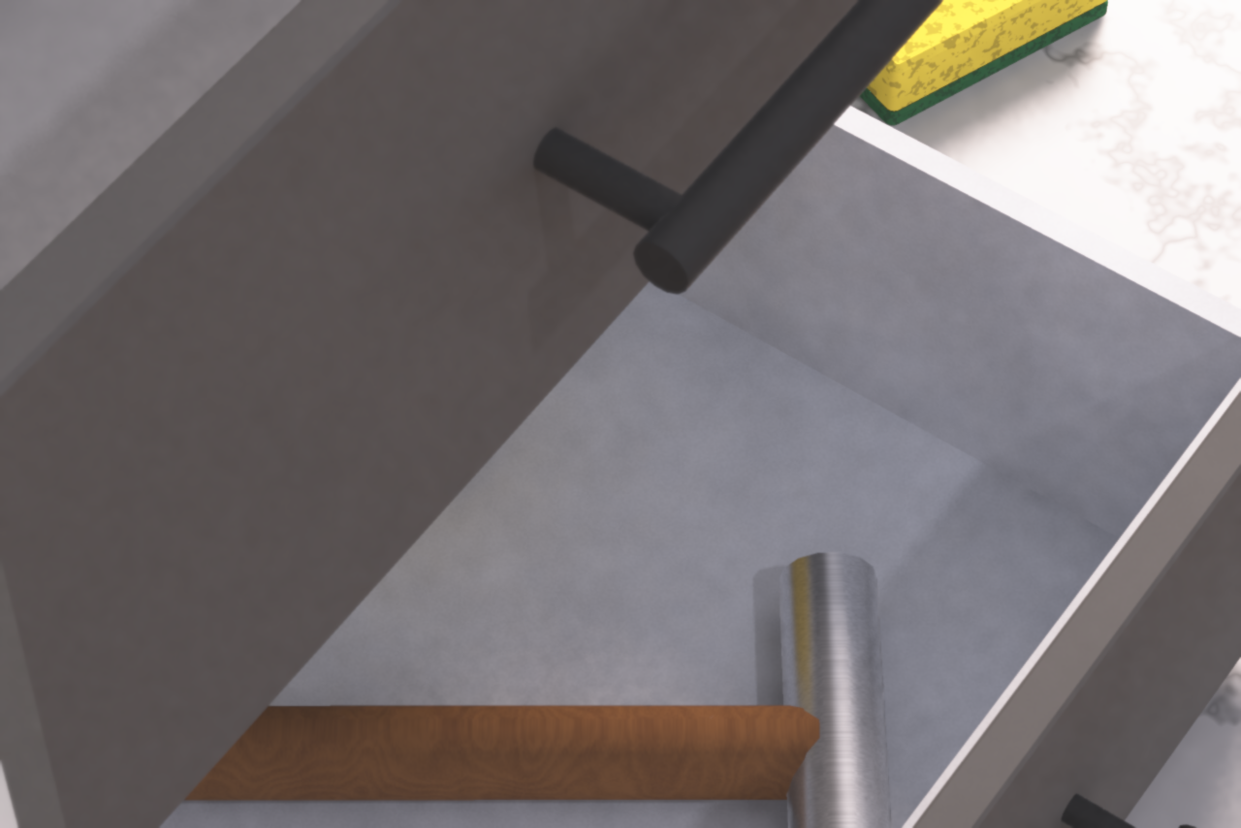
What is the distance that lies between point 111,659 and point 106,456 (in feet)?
0.152

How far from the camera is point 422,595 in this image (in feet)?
3.204

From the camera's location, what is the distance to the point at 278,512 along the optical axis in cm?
56.6

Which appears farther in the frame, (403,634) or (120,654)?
(403,634)

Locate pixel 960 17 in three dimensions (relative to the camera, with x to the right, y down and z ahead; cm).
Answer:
(10.5, -12.3, 109.2)

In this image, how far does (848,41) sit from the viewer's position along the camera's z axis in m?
0.594

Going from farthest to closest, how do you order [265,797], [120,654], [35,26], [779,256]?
1. [779,256]
2. [265,797]
3. [35,26]
4. [120,654]

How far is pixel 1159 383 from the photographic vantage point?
3.050ft

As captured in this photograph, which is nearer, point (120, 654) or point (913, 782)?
point (120, 654)

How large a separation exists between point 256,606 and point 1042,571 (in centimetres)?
44.4

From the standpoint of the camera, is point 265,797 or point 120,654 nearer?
point 120,654

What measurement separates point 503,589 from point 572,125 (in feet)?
1.312

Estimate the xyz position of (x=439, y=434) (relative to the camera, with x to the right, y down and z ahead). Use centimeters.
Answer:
(-3.1, 0.4, 60.7)

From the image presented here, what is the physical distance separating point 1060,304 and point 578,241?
338mm

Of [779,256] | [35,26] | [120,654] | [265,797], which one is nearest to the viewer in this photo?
[120,654]

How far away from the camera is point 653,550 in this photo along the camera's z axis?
986 millimetres

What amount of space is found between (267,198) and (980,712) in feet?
1.583

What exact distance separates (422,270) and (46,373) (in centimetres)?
10.1

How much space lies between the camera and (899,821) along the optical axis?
0.935 m

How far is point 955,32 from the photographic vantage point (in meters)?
1.089

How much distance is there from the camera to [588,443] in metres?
1.008

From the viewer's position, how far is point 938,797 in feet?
2.578

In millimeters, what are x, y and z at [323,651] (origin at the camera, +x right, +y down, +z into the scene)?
(-81, 65, 966)
